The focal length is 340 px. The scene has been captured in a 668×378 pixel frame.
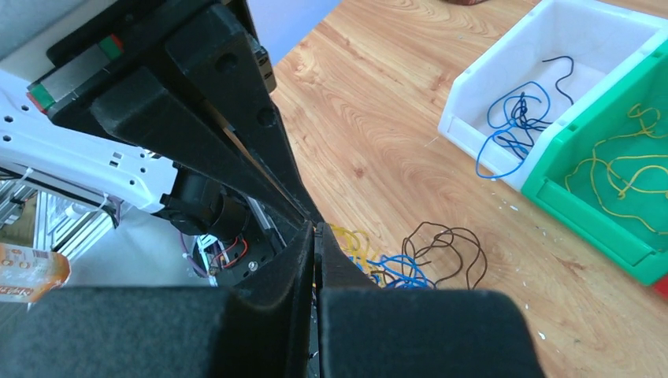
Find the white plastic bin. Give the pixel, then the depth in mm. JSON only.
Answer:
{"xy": [461, 110], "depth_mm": 392}

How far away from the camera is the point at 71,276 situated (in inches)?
28.33

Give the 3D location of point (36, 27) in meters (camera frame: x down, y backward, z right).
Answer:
(-0.041, -0.086, -0.076)

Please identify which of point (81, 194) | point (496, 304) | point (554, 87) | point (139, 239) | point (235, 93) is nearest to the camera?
point (496, 304)

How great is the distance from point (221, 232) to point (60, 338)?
0.479 m

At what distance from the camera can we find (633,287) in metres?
0.288

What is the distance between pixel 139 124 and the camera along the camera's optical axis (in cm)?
10.2

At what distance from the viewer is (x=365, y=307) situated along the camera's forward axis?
0.107ft

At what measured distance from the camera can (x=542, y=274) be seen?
12.73 inches

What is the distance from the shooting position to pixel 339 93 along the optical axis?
0.562m

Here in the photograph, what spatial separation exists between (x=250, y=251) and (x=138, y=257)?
28.4 cm

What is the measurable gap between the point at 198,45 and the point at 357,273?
3.17 inches

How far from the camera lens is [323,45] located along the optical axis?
2.099 feet

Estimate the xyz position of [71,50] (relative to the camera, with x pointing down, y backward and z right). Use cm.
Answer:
(-3.9, -9.6, -7.5)

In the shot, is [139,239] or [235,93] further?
[139,239]

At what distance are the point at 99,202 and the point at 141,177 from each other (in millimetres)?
455

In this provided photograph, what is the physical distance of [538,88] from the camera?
39.9 cm

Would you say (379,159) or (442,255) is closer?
(442,255)
